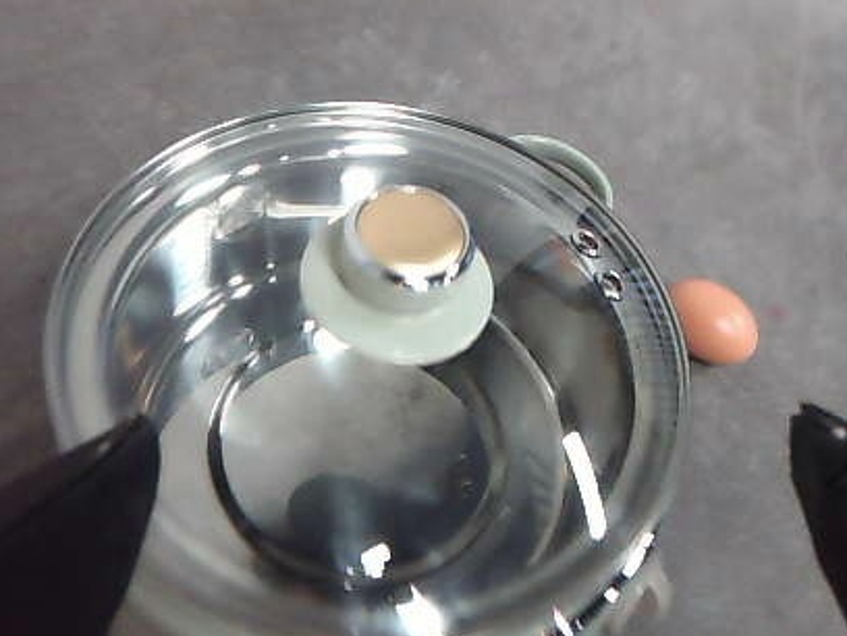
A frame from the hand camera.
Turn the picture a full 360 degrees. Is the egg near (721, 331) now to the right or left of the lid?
right
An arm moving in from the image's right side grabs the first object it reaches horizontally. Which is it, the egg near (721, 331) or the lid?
the egg
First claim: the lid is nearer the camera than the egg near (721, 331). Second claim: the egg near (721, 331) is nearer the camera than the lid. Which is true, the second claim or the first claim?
the first claim
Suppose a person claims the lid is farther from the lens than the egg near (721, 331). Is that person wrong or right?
wrong
